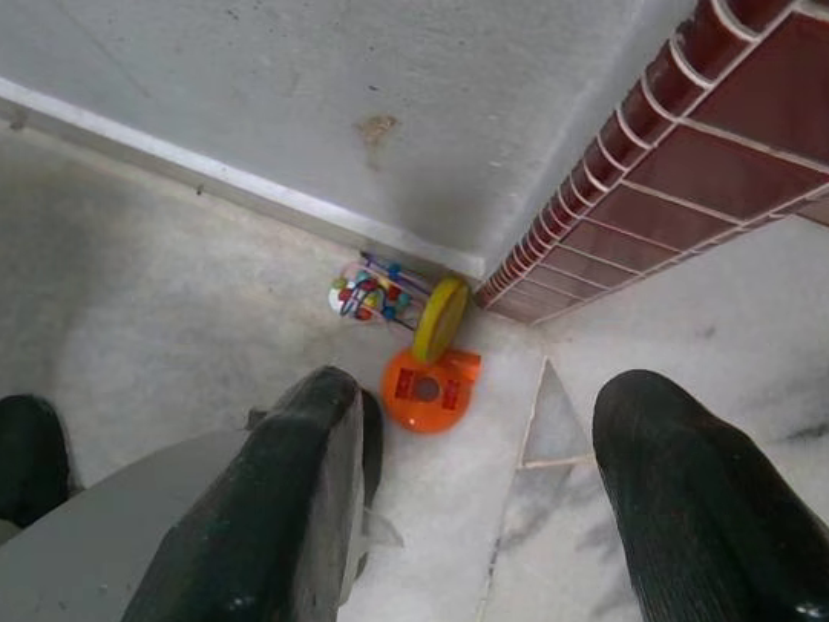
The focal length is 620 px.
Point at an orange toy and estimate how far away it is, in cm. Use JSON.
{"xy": [428, 397], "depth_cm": 62.7}
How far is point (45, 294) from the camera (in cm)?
64.5
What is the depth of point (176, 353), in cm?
64.5
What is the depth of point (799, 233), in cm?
64.4
